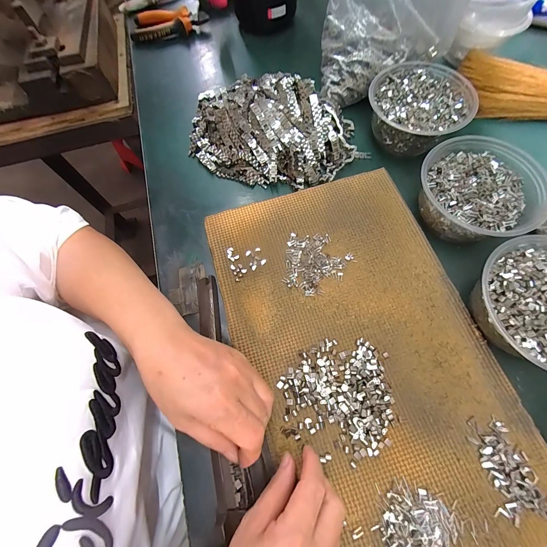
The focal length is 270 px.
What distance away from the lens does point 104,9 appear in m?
0.513

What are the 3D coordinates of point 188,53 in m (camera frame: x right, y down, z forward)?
(-0.157, -0.407, 0.480)

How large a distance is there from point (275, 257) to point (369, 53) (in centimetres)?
32.0

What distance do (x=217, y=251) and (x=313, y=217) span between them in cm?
13.4

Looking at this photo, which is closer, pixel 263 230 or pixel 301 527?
pixel 301 527

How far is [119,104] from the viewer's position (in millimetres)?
457

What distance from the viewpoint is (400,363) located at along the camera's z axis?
0.947ft

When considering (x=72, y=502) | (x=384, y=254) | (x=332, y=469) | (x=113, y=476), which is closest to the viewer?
(x=72, y=502)

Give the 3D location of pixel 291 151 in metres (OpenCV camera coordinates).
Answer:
(0.025, -0.169, 0.361)

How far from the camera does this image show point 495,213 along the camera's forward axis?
299 millimetres

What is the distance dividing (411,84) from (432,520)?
1.656 feet

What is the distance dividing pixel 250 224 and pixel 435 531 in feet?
1.164

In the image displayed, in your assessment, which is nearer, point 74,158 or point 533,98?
point 533,98

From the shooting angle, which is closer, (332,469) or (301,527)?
(301,527)

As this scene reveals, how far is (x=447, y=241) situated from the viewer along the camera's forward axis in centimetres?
34.3

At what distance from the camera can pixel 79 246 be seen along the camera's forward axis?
27.6 centimetres

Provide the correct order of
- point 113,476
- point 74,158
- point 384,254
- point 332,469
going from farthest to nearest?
point 74,158, point 384,254, point 332,469, point 113,476

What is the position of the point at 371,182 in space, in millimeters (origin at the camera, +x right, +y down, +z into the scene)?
(137, -127, 370)

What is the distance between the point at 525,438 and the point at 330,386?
0.619ft

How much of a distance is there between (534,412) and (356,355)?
193 mm

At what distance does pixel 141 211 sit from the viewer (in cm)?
116.5

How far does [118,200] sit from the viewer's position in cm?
137.7

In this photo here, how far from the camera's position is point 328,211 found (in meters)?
0.355
